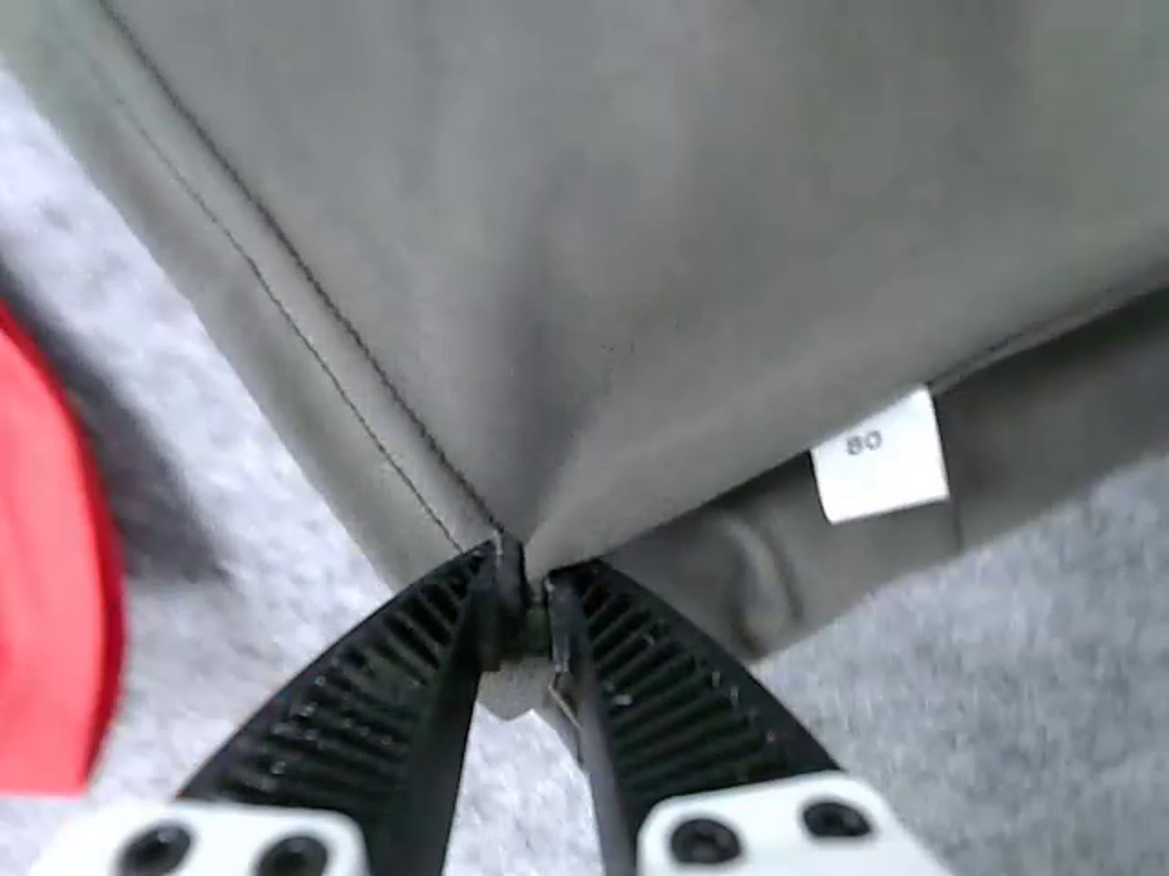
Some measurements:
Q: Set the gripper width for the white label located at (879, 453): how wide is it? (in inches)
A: That'd be about 0.8 inches.
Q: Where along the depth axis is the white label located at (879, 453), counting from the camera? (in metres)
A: Around 0.142 metres.
